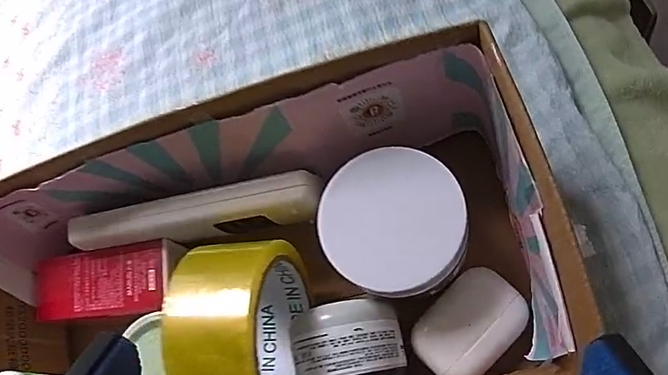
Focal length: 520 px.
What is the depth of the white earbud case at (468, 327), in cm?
25.8
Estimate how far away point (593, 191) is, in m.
0.260
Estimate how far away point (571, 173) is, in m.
0.268
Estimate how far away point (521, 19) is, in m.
0.303
